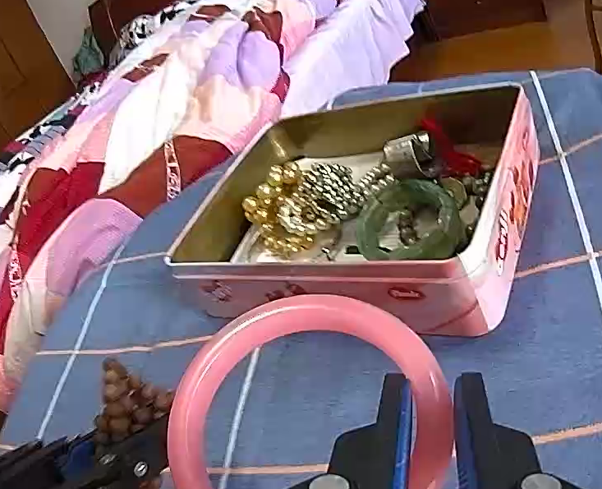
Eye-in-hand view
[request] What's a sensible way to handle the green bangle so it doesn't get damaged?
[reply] Grip it gently and avoid knocks.
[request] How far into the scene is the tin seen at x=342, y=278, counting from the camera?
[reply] 9.1 inches.
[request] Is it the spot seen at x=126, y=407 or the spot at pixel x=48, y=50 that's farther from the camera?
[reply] The spot at pixel x=48, y=50.
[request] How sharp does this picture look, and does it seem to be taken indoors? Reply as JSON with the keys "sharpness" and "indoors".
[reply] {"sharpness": "slightly soft", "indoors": true}
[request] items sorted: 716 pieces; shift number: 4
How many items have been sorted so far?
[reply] 716 pieces
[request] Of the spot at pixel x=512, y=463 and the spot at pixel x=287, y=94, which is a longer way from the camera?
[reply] The spot at pixel x=287, y=94.
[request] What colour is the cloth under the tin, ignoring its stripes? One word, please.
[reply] Blue
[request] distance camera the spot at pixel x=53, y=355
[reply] 15.1 inches.
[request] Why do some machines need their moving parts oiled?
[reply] Oil reduces friction and wear between parts that rub together.
